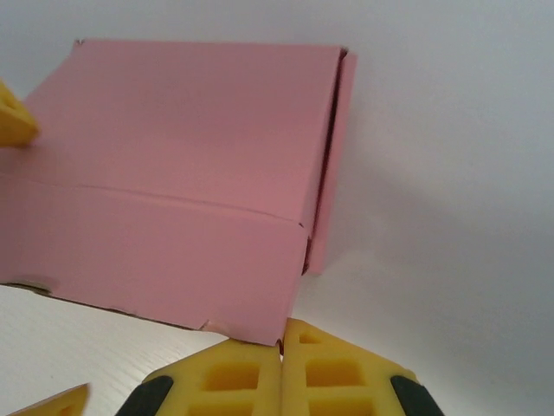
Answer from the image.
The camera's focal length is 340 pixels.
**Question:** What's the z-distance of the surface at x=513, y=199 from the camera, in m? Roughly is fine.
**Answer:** ~0.16 metres.

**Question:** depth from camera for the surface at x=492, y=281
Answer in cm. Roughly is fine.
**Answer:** ~16 centimetres.

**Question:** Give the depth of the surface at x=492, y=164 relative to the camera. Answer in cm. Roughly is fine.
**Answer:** ~17 centimetres.

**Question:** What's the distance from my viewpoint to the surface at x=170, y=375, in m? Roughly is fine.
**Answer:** ~0.06 metres.

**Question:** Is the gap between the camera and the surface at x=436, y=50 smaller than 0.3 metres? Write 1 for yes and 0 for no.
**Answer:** 1

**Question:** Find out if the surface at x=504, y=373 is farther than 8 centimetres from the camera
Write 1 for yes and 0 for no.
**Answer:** 1

